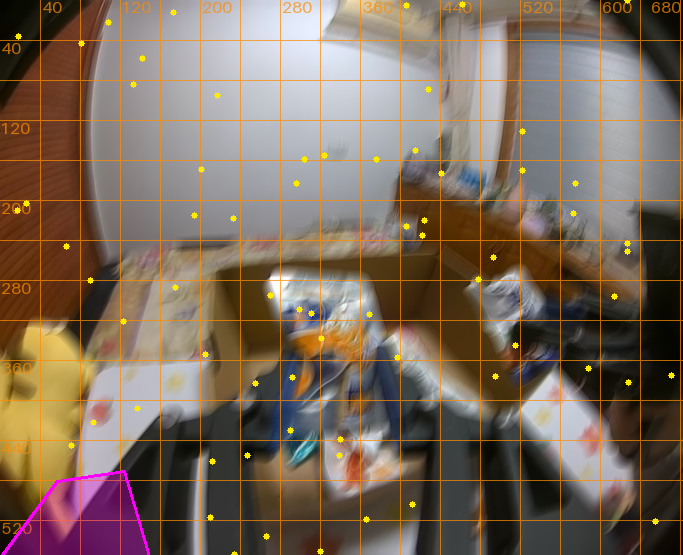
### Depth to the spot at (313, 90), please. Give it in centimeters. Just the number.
152.8

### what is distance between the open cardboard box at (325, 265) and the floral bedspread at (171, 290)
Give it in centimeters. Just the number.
79.5

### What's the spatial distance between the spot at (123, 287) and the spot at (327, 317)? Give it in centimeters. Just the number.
98.8

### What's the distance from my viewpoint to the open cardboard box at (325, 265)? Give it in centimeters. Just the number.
30.3

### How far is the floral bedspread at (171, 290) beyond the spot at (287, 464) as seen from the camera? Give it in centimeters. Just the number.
62.1

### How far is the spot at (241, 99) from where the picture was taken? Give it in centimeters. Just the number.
139.0

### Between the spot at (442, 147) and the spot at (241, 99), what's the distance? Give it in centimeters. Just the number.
172.0

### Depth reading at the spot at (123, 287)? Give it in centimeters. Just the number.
71.9

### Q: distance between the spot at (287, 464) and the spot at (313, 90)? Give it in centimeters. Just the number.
206.5

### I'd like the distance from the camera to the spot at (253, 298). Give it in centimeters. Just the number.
28.7

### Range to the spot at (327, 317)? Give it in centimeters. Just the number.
12.1

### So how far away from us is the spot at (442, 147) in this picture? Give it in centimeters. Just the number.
200.4

